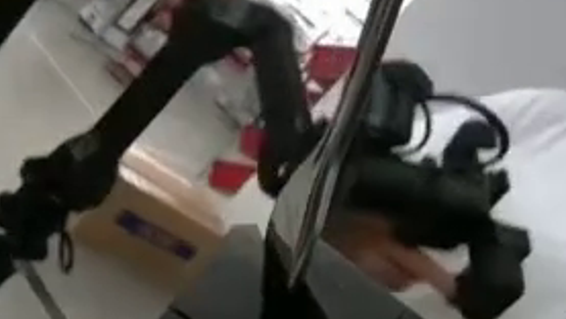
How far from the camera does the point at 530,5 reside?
13.037ft

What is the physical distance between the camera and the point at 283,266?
0.091 meters

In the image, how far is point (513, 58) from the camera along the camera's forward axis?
391.6cm

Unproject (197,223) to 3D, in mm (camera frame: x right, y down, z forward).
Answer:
(-464, 341, 3508)

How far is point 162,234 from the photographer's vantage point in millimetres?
3414

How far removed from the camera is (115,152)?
31.19 inches

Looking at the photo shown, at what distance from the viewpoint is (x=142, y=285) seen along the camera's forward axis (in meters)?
3.303

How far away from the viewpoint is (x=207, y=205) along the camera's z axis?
3.907 meters

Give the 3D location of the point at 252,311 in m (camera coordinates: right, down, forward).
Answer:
(-0.004, 0.017, 0.074)

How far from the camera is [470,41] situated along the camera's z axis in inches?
157.26

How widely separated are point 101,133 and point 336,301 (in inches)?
29.05

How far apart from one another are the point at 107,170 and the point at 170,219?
2.646 m

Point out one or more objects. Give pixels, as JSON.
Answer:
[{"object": "fork", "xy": [342, 117]}]
